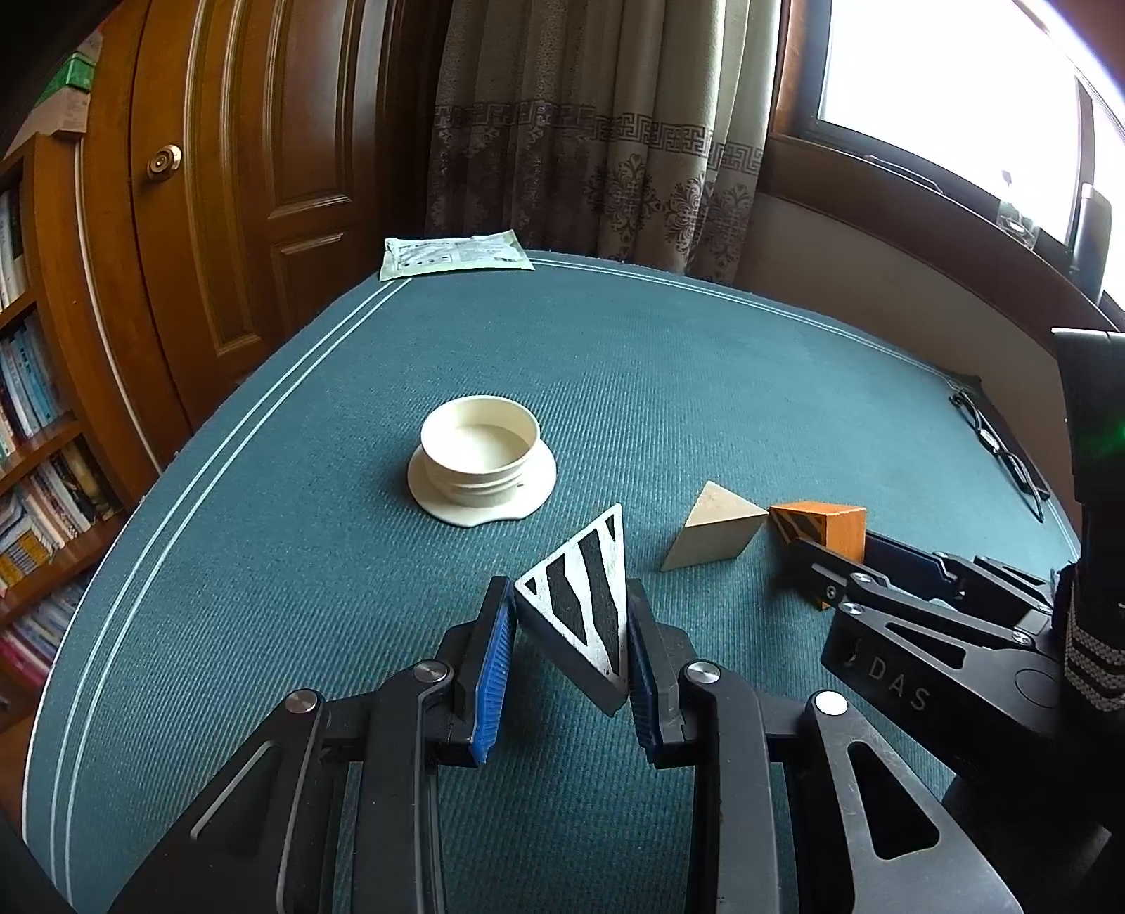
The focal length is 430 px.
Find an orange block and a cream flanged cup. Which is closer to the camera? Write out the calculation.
Orange block: pixel (837, 528), depth ≈ 14.3 cm
Cream flanged cup: pixel (478, 442), depth ≈ 18.2 cm
Depths: 14.3 < 18.2
Answer: orange block
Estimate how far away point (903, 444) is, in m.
0.250
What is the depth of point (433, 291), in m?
0.323
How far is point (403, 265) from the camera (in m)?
0.354
